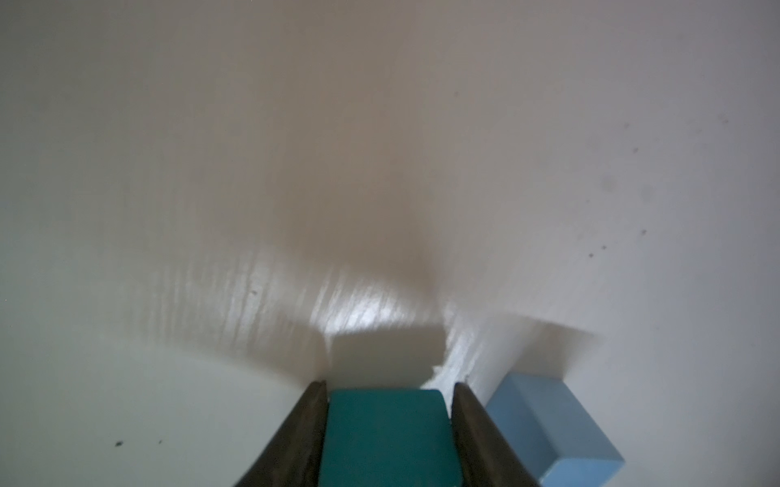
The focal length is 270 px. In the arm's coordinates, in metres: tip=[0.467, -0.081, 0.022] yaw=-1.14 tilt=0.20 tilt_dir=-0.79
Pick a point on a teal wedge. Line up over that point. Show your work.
Teal wedge: at (386, 435)
Going straight down, the gripper lands at: (389, 396)
Offset right in the picture: about -0.003 m
Offset up in the picture: about 0.003 m
Picture right, in the arm's axes = (cos(yaw), sin(yaw)) = (cos(-1.14), sin(-1.14)) = (0.418, -0.909)
Picture up, in the arm's axes = (-sin(yaw), cos(yaw)) = (0.909, 0.418)
Move = offset right * picture right + offset up * picture up = -0.003 * (0.418, -0.909) + 0.003 * (0.909, 0.418) = (0.001, 0.004) m
Target = tip + move = (0.467, -0.081) + (0.001, 0.004) = (0.468, -0.077) m
Distance to move = sqrt(0.001^2 + 0.004^2) = 0.004 m
Lined up already (within 0.02 m)? 0.004 < 0.02, so yes
